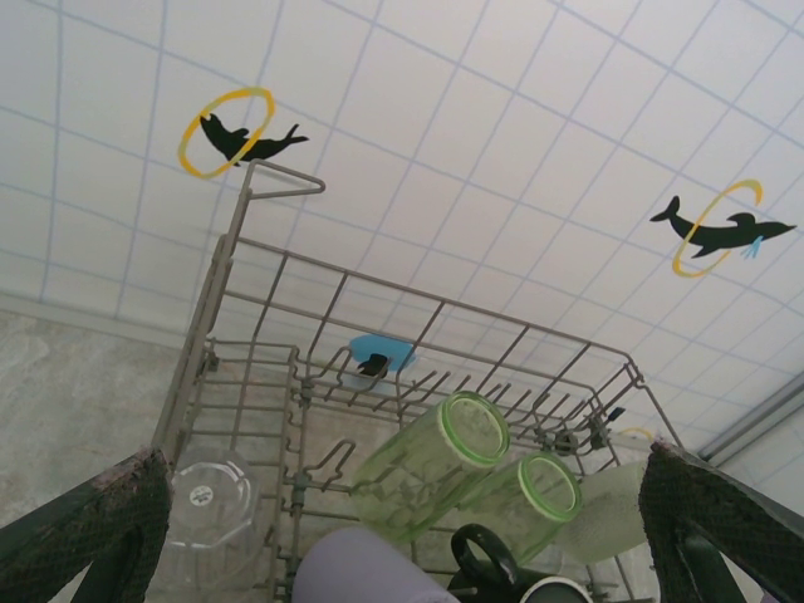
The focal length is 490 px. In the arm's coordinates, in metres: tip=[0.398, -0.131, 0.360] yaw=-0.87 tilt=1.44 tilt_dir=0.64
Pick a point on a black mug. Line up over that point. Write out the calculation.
Black mug: at (495, 581)
Where the gripper would land: below the image
Offset right in the image ≈ 0.181 m
Offset up in the image ≈ 0.113 m
Image right, in the arm's axes = (cos(yaw), sin(yaw)) = (cos(-0.87), sin(-0.87)) = (0.645, -0.764)
Image up, in the arm's axes = (-sin(yaw), cos(yaw)) = (0.764, 0.645)
Move = offset right × image right + offset up × image up = 0.181 × (0.645, -0.764) + 0.113 × (0.764, 0.645) = (0.203, -0.065) m
New position = tip + move = (0.398, -0.131) + (0.203, -0.065) = (0.601, -0.196) m
Length of the move = √(0.203² + (-0.065)²) = 0.213 m
Lined up before moving (within 0.02 m)? 0.213 ≥ 0.02, so no
